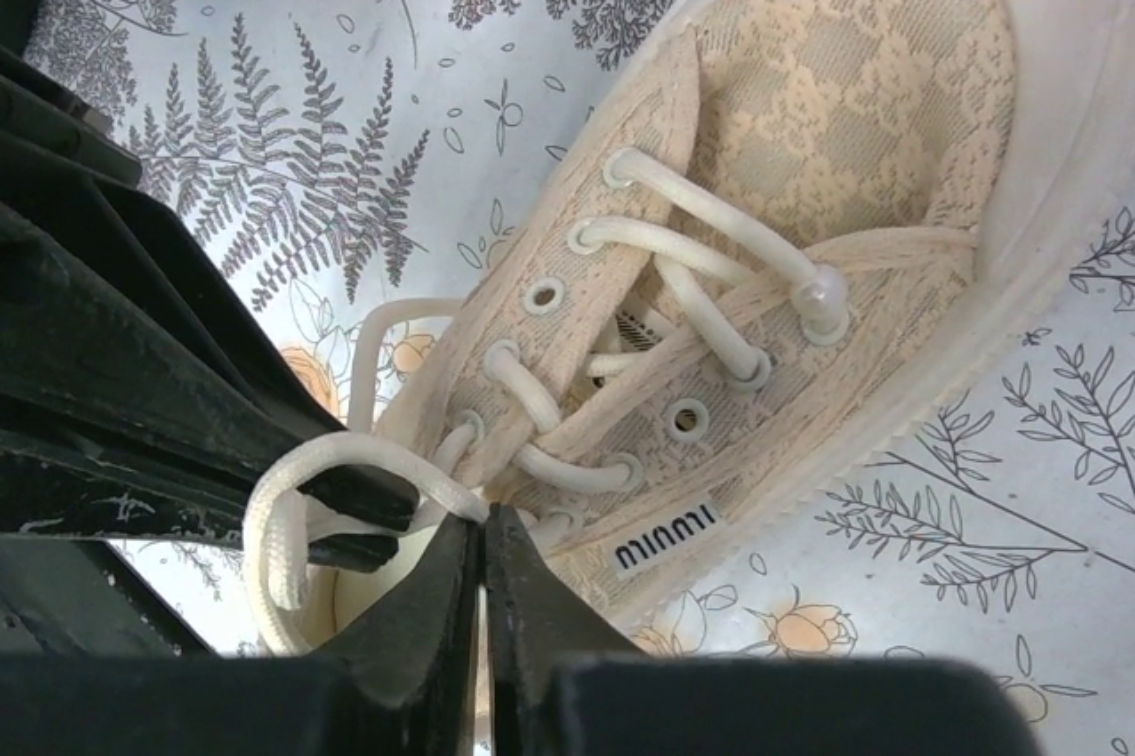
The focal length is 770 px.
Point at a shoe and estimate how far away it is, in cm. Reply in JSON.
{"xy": [838, 178], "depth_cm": 15.5}
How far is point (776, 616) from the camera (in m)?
0.20
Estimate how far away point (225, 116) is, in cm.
28.3
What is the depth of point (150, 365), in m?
0.10
